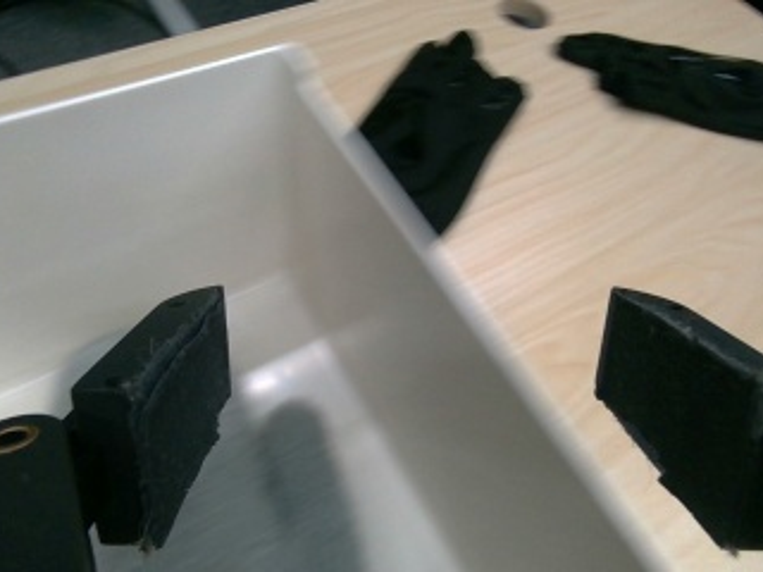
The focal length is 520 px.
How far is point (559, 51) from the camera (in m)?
0.446
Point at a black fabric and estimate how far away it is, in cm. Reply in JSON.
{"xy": [442, 113], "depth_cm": 36.6}
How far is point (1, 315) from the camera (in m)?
0.212
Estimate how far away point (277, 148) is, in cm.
21.2
